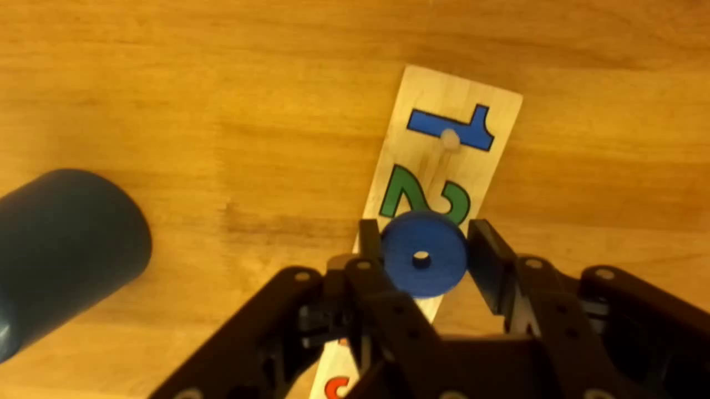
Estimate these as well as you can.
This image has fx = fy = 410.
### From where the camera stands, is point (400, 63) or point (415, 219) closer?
point (415, 219)

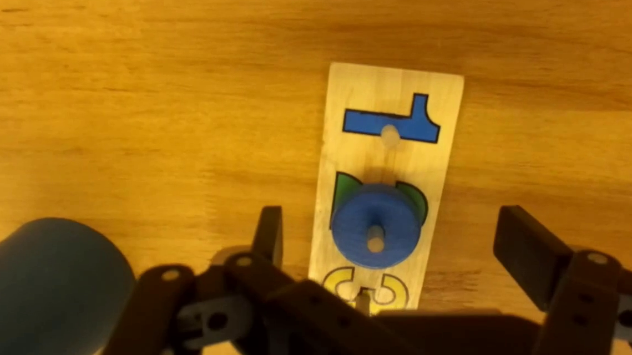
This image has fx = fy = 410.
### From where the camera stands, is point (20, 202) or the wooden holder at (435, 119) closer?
the wooden holder at (435, 119)

